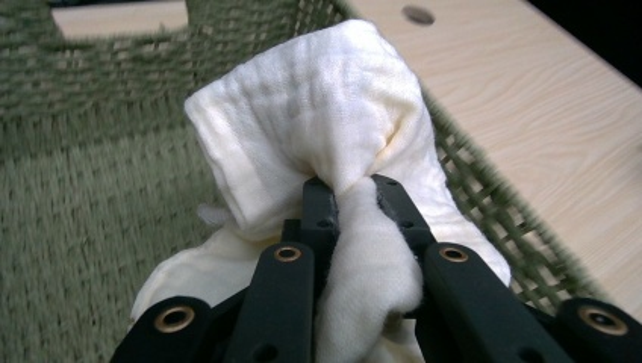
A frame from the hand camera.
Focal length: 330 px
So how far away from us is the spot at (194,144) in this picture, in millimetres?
272
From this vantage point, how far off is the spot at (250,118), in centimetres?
11.8
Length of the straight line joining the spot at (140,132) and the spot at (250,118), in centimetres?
19.4
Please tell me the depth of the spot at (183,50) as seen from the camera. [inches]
10.3
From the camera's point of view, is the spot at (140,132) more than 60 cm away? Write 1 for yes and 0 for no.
0
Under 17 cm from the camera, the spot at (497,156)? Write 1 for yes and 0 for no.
0
